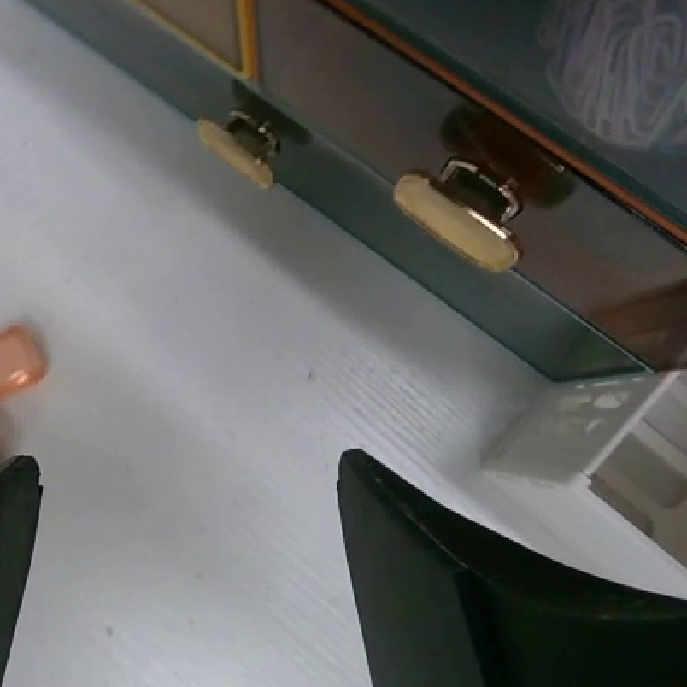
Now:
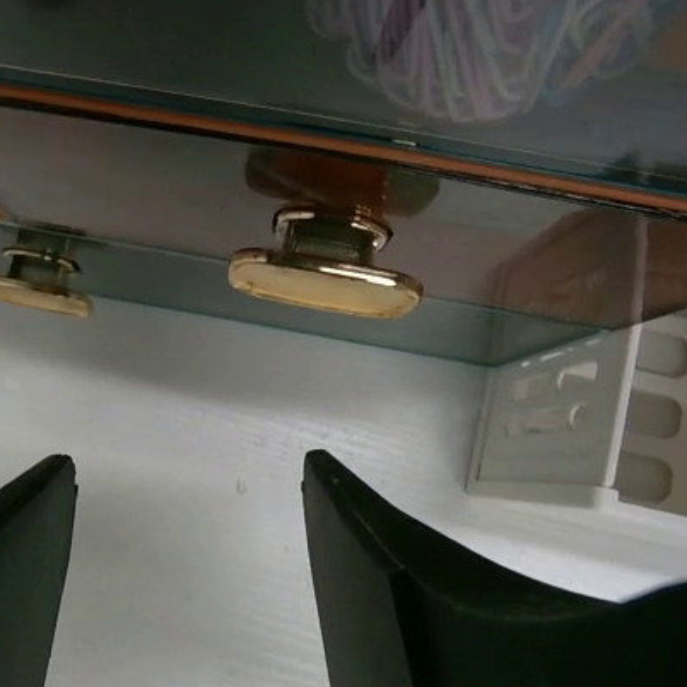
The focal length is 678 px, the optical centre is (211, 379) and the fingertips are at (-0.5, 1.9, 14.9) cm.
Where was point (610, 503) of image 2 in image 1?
[581, 487]
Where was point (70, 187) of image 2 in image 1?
[314, 78]
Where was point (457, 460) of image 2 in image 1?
[486, 439]
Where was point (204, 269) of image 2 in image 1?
[375, 189]
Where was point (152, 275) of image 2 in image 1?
[331, 180]
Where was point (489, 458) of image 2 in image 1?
[513, 446]
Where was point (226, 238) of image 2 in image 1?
[404, 164]
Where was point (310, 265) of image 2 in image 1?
[456, 199]
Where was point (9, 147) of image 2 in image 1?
[290, 31]
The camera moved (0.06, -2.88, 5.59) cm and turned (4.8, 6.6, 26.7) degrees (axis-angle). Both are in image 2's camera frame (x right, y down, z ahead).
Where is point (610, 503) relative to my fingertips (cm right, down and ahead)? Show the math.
Match in image 1: (581, 487)
Lens distortion: small
Without the rotation = (581, 487) rotated by (-4.8, -6.6, -26.7) degrees = (510, 383)
Parallax in y = 383 - 503 = -120 px
Pixels from centre = 383 - 379 = 4 px
Depth = (focal length * move down - pixels from centre * move ahead) / parallax = (678 * (-2.88) - 4 * 5.59) / (-120) = (-1952.64 - 22.36) / (-120) = -1975 / (-120) = 16.5 cm
Right of the camera = (x - centre x) * depth / focal length = (610 - 211) * 16.5 / 678 = 9.7 cm
Down from the camera = (y - centre y) * depth / focal length = (503 - 379) * 16.5 / 678 = 3.0 cm
From the fingertips = (right, down, depth) - fingertips = (9.7, 3.0, 16.5) - (-0.5, 1.9, 14.9) = (10.2, 1.1, 1.6) cm
Would the fingertips close on that exact spot? no
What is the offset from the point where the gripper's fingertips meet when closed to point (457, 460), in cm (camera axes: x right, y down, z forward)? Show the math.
Match in image 1: (486, 439)
Lens distortion: small
Without the rotation = (486, 439) rotated by (-4.8, -6.6, -26.7) degrees = (412, 383)
Parallax in y = 383 - 460 = -77 px
Pixels from centre = 383 - 379 = 4 px
Depth = (focal length * move down - pixels from centre * move ahead) / parallax = (678 * (-2.88) - 4 * 5.59) / (-77) = (-1952.64 - 22.36) / (-77) = -1975 / (-77) = 25.6 cm
Right of the camera = (x - centre x) * depth / focal length = (457 - 211) * 25.6 / 678 = 9.3 cm
Down from the camera = (y - centre y) * depth / focal length = (460 - 379) * 25.6 / 678 = 3.1 cm
From the fingertips = (right, down, depth) - fingertips = (9.3, 3.1, 25.6) - (-0.5, 1.9, 14.9) = (9.8, 1.2, 10.7) cm
Would the fingertips close on that exact spot? no
